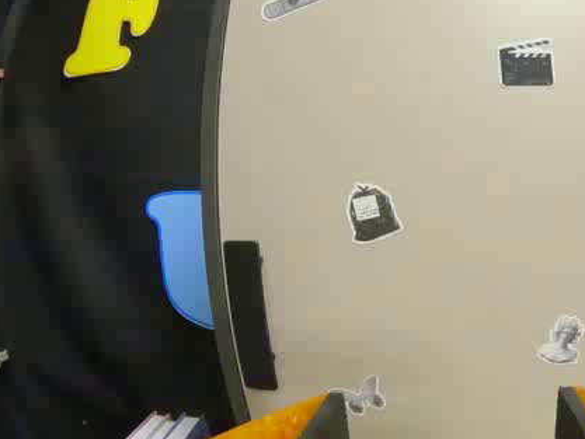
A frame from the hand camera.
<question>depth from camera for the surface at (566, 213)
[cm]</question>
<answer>30 centimeters</answer>
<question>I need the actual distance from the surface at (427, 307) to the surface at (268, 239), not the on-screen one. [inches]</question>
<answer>6 inches</answer>
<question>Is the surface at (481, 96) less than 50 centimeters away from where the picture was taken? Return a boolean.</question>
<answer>true</answer>
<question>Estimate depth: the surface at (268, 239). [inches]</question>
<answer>15 inches</answer>
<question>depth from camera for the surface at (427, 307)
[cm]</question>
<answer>34 centimeters</answer>
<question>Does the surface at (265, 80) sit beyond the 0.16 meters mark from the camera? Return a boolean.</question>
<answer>true</answer>
